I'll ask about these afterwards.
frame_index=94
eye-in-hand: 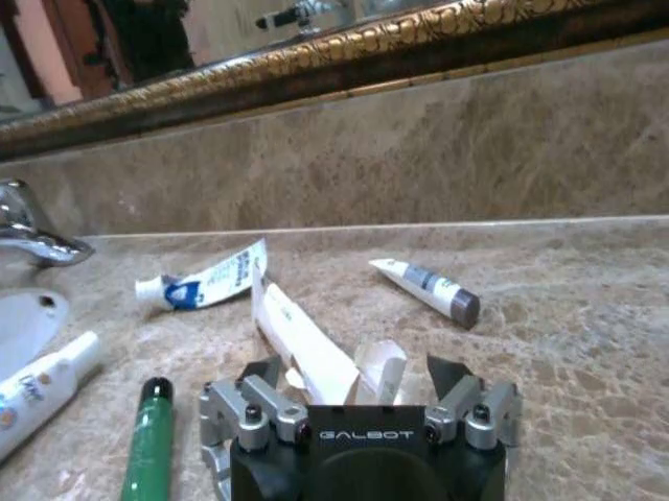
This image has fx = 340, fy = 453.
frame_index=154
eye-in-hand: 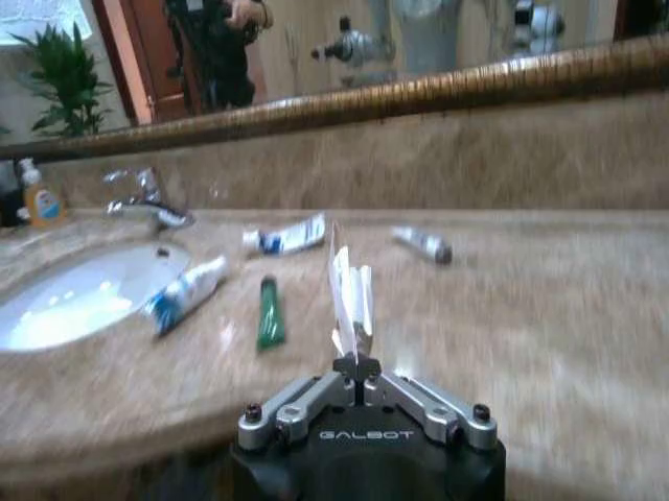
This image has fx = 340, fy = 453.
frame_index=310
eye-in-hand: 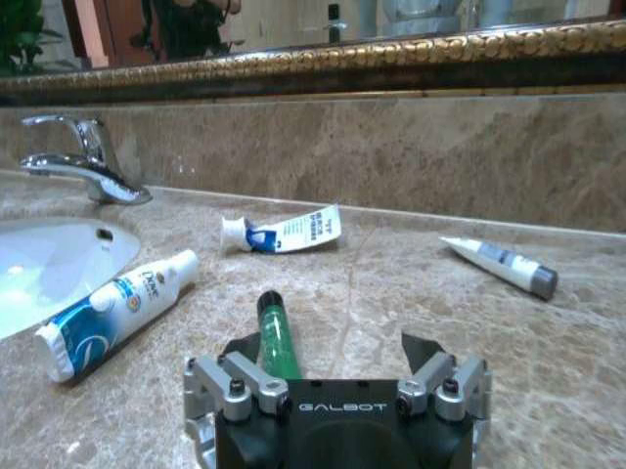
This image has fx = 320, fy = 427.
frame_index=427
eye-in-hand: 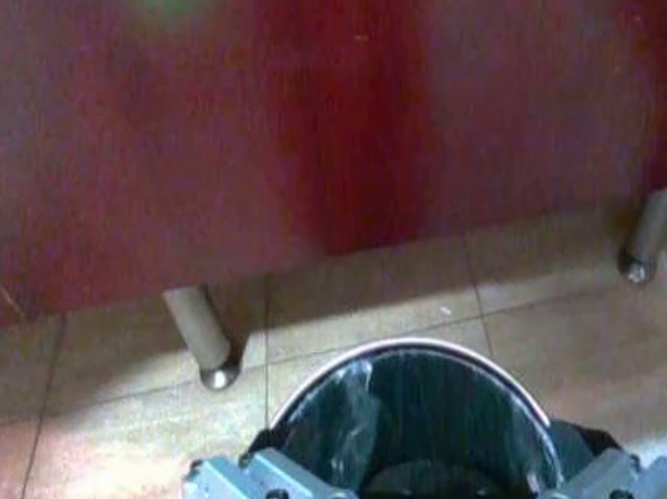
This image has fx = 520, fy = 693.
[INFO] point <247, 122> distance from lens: 43 cm
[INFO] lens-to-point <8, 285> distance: 51 cm
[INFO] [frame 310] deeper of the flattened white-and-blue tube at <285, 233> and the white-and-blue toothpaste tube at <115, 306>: The flattened white-and-blue tube
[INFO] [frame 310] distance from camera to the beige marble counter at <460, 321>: 28 cm
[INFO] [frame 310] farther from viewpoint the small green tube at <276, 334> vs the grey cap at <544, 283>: The grey cap
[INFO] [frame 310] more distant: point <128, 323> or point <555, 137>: Point <555, 137>
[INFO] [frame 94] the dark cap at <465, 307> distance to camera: 27 cm
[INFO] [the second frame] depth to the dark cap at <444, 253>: 48 cm
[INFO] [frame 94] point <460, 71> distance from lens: 35 cm
